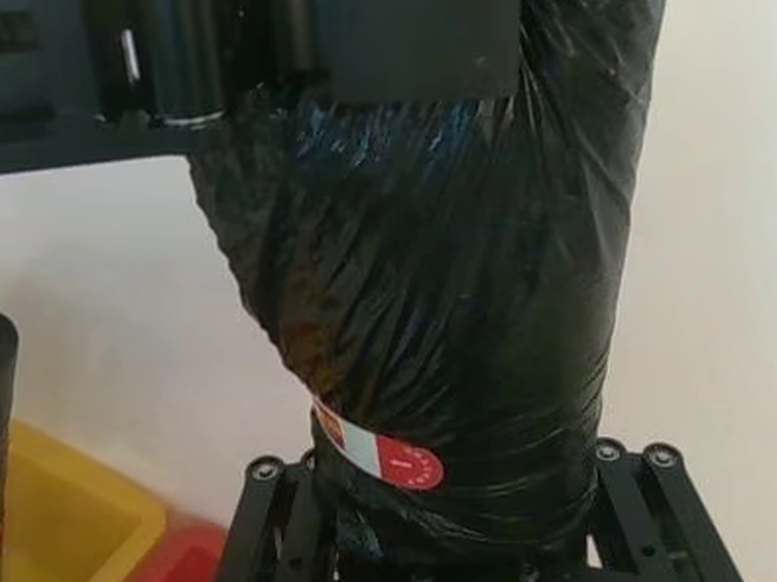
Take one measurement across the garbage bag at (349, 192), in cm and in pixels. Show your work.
Real span ≈ 5.2 cm
Endpoints: (193, 176), (628, 222)
Span in pixels = √((628 - 193)² + (222 - 176)²) = 437 px
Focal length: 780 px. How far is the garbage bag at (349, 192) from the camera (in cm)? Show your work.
Distance = focal length × real span / span in pixels = 780 × 5.2 / 437 = 9.3 cm
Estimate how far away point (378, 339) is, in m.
0.095
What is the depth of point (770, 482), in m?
0.260
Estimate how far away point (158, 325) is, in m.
0.314
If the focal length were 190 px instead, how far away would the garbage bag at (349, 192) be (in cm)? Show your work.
Distance = focal length × real span / span in pixels = 190 × 5.2 / 437 = 2.3 cm
